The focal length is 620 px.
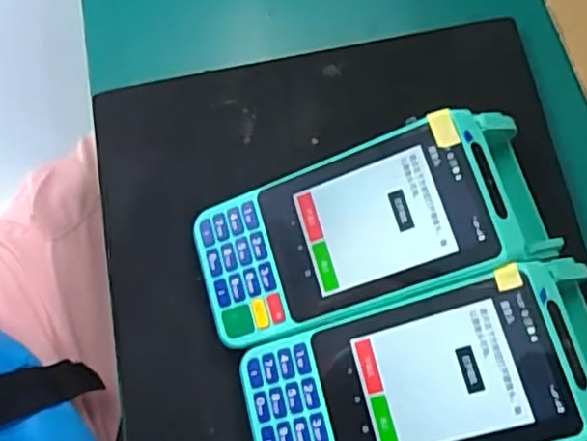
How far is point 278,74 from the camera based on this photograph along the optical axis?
363 millimetres

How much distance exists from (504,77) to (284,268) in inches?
6.64

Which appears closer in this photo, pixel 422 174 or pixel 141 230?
pixel 422 174

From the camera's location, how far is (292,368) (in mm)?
293

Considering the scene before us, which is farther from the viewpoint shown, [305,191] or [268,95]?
[268,95]

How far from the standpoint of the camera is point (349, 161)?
0.30 metres

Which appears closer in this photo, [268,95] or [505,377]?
[505,377]

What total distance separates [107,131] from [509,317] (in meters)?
0.24

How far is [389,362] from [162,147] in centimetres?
17.5

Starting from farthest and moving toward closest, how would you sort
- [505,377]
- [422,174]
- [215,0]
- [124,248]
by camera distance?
[215,0] > [124,248] > [422,174] > [505,377]

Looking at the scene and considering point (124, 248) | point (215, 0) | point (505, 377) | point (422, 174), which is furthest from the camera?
point (215, 0)

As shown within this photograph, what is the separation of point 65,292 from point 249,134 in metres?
0.28

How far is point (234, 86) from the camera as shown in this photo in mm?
361

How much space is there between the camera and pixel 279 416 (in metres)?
0.29

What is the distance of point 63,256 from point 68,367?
117mm

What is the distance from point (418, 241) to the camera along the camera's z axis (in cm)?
28.1

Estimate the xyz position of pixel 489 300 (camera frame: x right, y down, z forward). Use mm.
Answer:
(85, 35, 267)

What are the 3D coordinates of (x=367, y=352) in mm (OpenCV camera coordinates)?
(34, 60, 283)

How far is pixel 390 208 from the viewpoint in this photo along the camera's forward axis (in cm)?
28.8

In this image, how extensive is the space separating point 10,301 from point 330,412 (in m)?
0.35

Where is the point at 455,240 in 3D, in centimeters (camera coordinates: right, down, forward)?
(7.2, 0.9, 27.5)

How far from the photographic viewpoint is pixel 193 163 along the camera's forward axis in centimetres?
34.8

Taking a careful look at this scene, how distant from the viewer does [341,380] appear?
28.4cm
